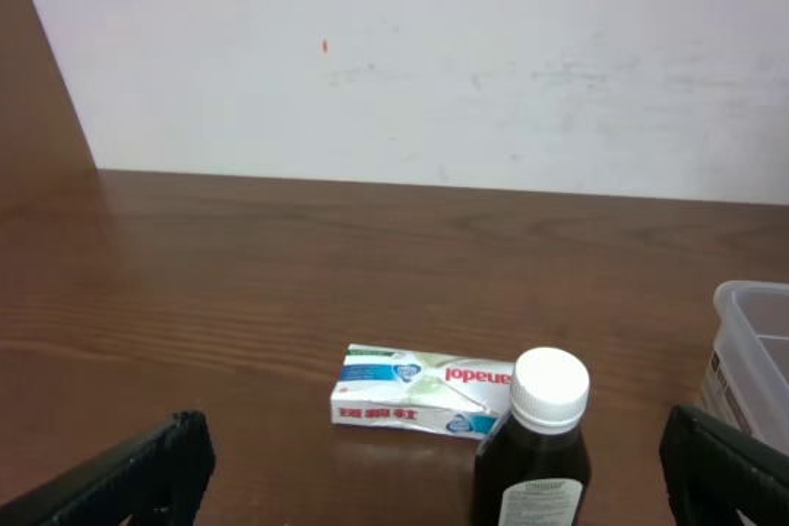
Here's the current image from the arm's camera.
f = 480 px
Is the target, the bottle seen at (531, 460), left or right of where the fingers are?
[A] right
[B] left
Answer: [A] right
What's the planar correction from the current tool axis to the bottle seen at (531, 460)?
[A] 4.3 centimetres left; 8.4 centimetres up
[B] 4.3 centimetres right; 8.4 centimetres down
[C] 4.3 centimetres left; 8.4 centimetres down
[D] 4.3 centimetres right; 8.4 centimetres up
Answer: [B] 4.3 centimetres right; 8.4 centimetres down
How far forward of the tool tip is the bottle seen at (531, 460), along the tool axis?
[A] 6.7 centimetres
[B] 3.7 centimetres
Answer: [A] 6.7 centimetres
